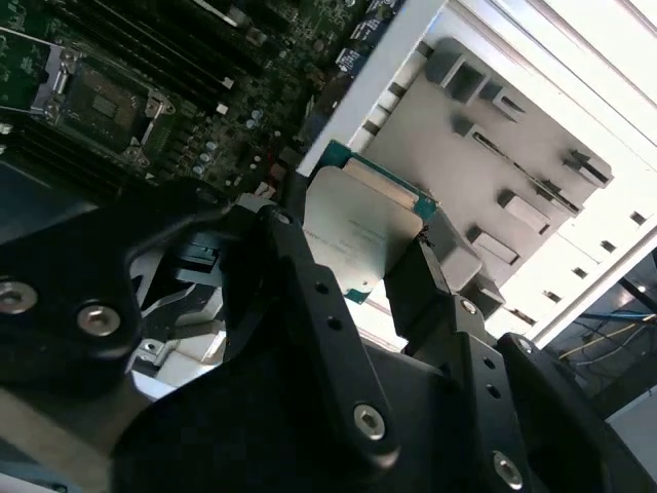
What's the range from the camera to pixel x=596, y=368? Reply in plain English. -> Its depth is about 1621 mm.
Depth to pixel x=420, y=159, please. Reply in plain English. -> It's roughly 388 mm from the lens.
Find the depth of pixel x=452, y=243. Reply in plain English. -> Close to 282 mm.
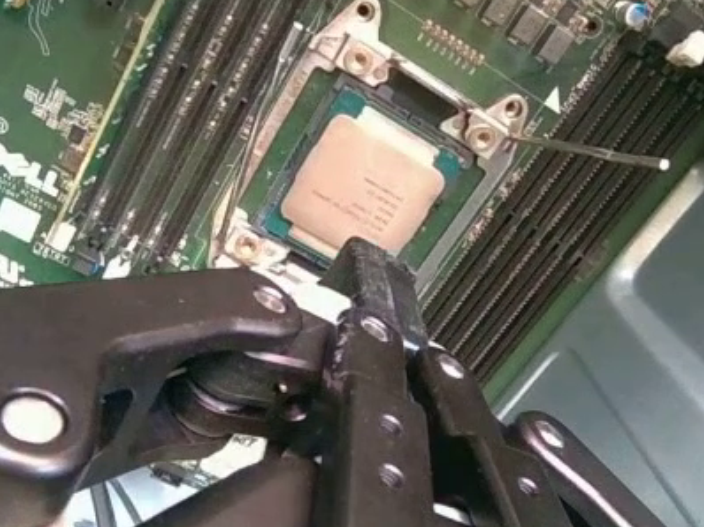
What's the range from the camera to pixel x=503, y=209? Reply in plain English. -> Its depth is about 246 mm.
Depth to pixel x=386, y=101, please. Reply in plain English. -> It's roughly 226 mm from the lens.
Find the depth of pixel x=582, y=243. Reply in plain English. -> Close to 249 mm.
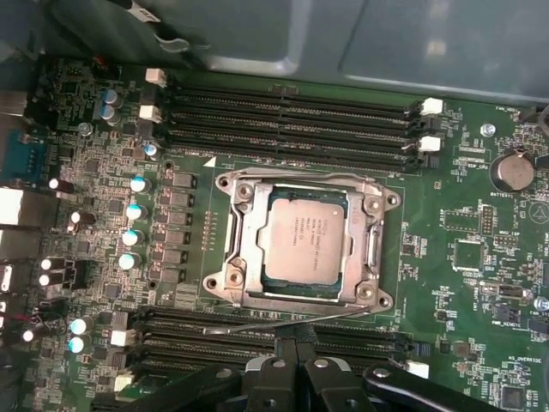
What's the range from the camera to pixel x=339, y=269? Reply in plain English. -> Its depth is about 183 mm.
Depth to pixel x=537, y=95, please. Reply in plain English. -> It's roughly 189 mm from the lens.
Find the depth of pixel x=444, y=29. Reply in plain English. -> Close to 143 mm.
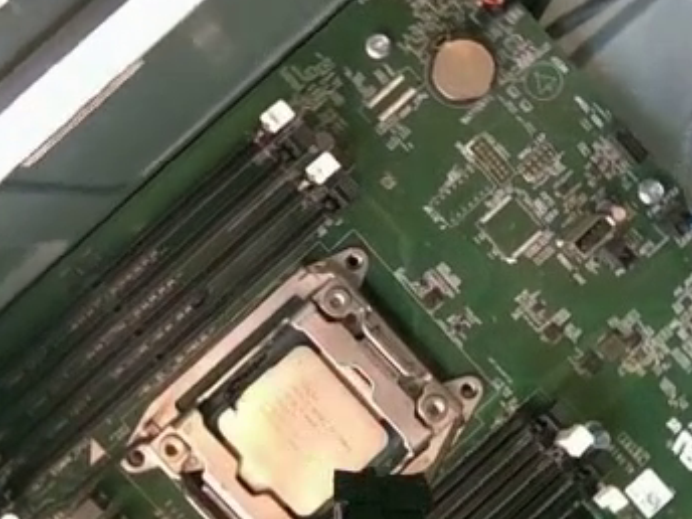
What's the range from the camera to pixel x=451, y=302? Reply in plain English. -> Its depth is about 266 mm.
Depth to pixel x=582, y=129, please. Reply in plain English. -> It's roughly 264 mm from the lens.
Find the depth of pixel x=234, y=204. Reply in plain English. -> Close to 255 mm.
